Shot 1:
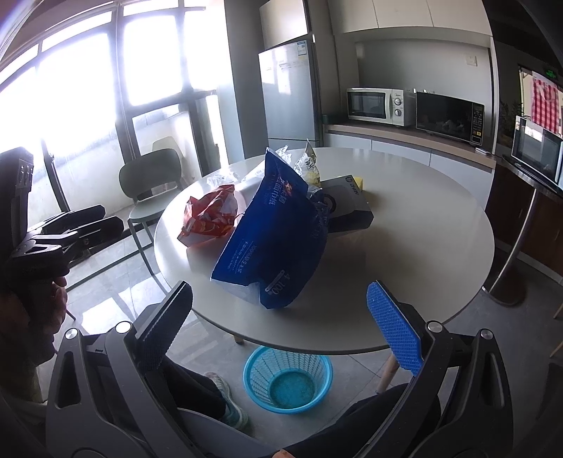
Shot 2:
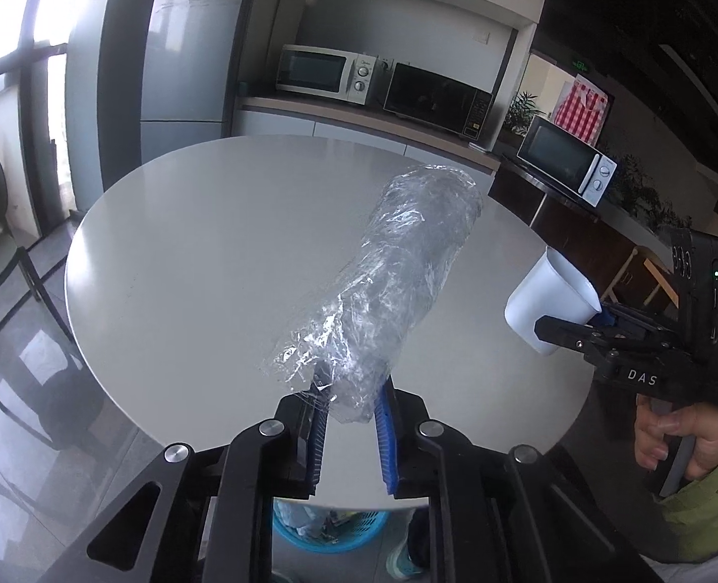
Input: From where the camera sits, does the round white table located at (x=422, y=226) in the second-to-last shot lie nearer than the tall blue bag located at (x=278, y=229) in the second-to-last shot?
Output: no
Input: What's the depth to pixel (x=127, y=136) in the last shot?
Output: Maybe 1092 mm.
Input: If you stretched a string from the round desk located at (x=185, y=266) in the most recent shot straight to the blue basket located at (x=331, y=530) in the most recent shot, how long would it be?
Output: It's about 652 mm.
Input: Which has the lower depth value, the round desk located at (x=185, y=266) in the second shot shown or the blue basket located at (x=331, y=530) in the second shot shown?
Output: Going with the round desk.
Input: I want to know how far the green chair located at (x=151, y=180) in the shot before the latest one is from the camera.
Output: Its depth is about 1402 mm.
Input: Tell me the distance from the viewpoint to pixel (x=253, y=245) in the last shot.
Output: Roughly 291 mm.
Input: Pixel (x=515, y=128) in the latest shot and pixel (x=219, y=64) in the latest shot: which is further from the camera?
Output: Pixel (x=515, y=128) in the latest shot is farther.
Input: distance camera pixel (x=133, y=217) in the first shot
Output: Maybe 1145 mm.
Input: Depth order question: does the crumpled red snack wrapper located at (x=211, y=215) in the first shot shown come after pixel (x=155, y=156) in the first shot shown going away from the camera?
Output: no
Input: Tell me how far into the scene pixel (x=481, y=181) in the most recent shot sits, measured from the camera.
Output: 1121 mm, roughly.
